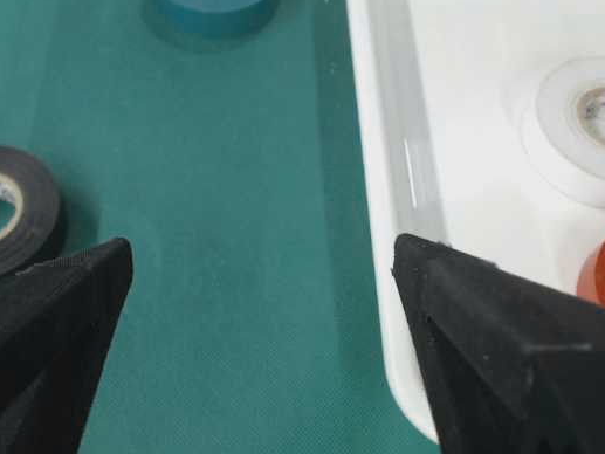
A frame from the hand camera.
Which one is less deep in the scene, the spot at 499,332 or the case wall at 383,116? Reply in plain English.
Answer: In this photo, of the spot at 499,332 and the case wall at 383,116, the one closer to the camera is the spot at 499,332.
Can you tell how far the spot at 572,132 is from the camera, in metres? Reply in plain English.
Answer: Relative to the camera, the spot at 572,132 sits at a depth of 0.342 m.
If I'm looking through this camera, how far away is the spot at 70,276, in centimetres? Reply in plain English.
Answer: In camera coordinates, the spot at 70,276 has a depth of 12.4 cm.
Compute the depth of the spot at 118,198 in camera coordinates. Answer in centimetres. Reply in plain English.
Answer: From the lens, the spot at 118,198 is about 33.4 cm away.
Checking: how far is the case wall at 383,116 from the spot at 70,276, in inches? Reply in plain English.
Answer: Measured in 3D, the distance from the case wall at 383,116 to the spot at 70,276 is 8.2 in.
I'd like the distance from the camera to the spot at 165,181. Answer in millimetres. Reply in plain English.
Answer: Seen from the camera, the spot at 165,181 lies at a depth of 340 mm.
